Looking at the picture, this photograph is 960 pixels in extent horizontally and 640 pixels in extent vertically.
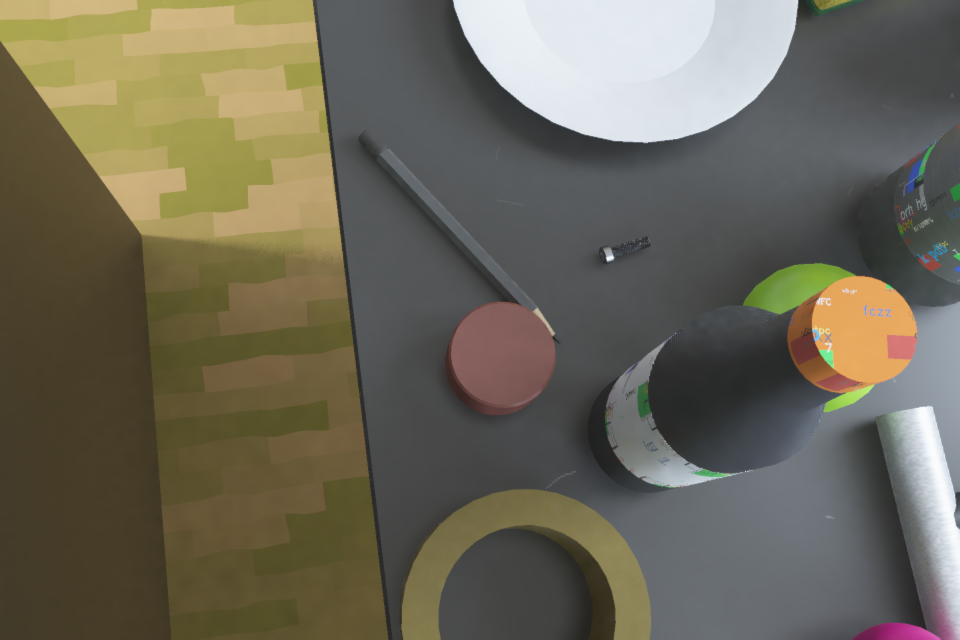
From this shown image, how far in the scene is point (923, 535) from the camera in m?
0.48

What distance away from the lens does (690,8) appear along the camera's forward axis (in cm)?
55.3

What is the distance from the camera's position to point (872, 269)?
530 millimetres

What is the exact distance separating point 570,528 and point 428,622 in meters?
0.07

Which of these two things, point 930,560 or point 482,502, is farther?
point 930,560

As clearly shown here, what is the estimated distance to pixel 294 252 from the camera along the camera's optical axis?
1.31m

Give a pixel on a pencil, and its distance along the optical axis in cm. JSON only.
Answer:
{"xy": [448, 224], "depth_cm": 50.7}

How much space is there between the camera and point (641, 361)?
1.396 feet

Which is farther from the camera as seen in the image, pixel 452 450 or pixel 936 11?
pixel 936 11

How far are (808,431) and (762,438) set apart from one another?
2.0cm

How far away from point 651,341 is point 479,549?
0.14m

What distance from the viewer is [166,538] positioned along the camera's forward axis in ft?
3.98

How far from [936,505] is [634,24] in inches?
11.39

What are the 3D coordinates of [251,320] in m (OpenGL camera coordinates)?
(-0.290, -0.001, -1.285)

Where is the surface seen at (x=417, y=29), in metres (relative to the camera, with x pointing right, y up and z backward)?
(-0.033, 0.155, -0.539)

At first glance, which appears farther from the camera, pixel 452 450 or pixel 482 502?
pixel 452 450

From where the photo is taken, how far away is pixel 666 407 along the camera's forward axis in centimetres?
36.6

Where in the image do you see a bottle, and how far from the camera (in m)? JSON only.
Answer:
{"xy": [746, 385], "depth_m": 0.326}

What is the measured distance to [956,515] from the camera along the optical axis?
48.1 centimetres
